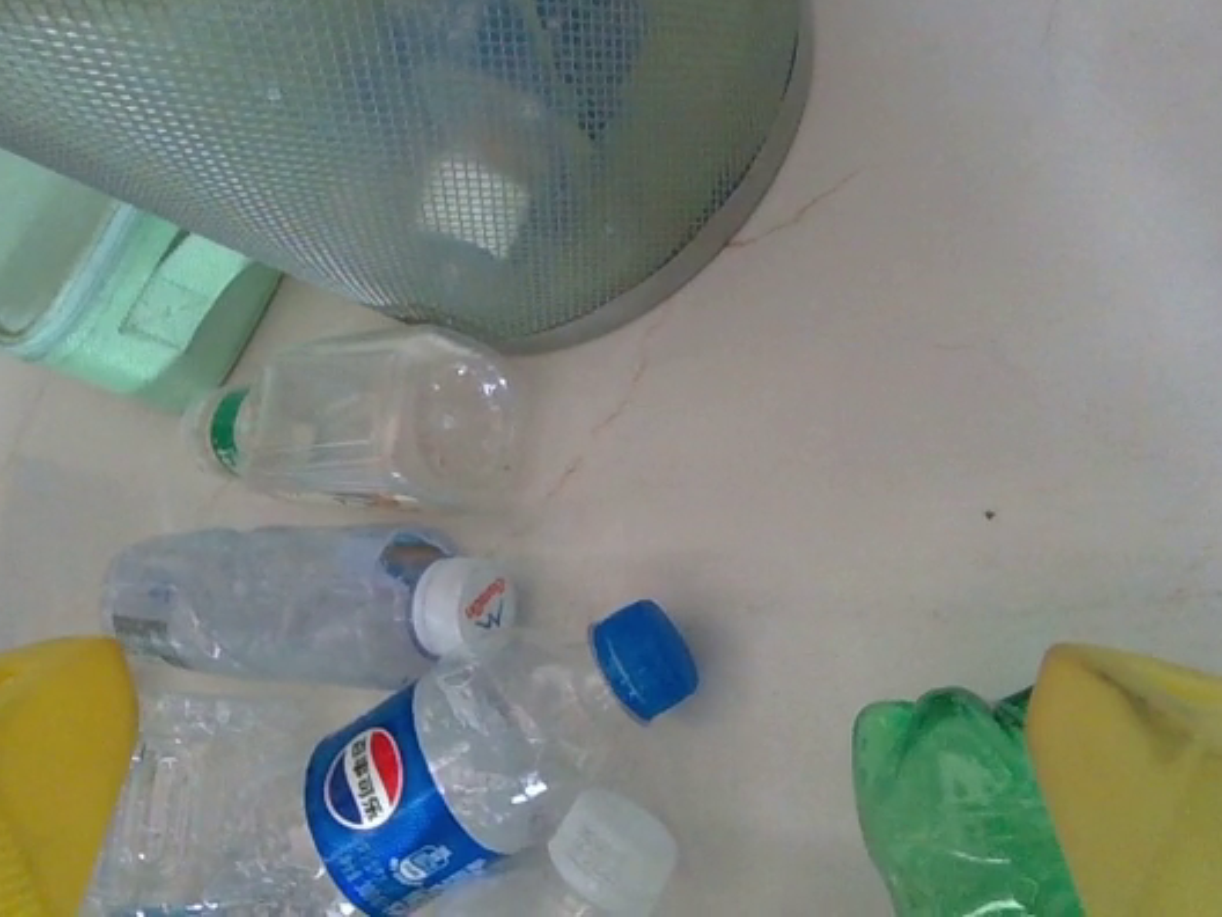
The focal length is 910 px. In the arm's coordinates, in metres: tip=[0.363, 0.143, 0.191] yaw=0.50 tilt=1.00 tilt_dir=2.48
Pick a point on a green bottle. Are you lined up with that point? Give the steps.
Green bottle: pixel (954, 802)
Where the gripper would land if lowered vertically: (897, 729)
Gap right in the image ≈ 0.011 m
Gap up in the image ≈ -0.014 m
Image right, in the arm's axes = (cos(yaw), sin(yaw)) = (cos(0.50), sin(0.50)) = (0.878, 0.479)
Image up, in the arm's axes = (-sin(yaw), cos(yaw)) = (-0.479, 0.878)
Move = gap right × image right + gap up × image up = 0.011 × (0.878, 0.479) + (-0.014) × (-0.479, 0.878) = (0.016, -0.007) m
Target = tip + move = (0.363, 0.143) + (0.016, -0.007) = (0.379, 0.136) m
Length of the move = √(0.016² + (-0.007)²) = 0.017 m
Lined up (within 0.02 m)? 0.017 < 0.02, so yes
